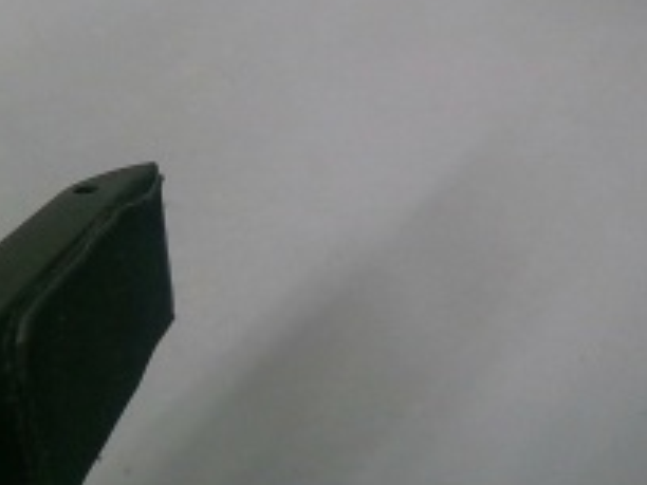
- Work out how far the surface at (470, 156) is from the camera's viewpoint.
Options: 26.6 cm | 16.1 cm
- 16.1 cm
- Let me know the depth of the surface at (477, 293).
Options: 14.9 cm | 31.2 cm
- 14.9 cm
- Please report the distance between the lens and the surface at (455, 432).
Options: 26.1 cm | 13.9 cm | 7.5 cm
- 13.9 cm
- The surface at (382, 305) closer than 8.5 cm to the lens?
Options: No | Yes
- No
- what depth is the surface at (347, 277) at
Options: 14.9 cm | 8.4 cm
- 14.9 cm
